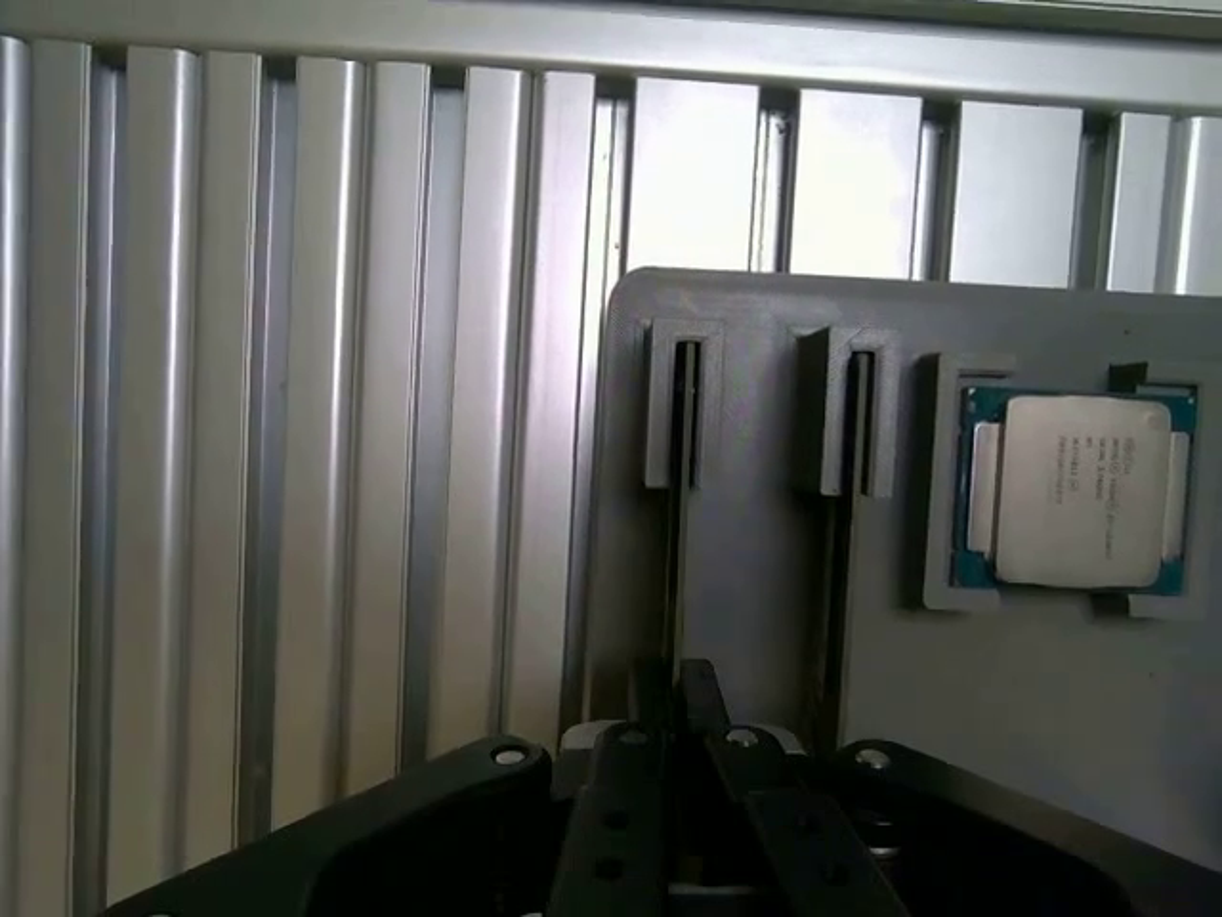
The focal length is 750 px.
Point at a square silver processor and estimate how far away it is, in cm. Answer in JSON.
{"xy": [1079, 482], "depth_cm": 16.3}
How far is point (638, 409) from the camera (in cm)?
17.7
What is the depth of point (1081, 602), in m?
0.178
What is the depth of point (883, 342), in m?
0.151
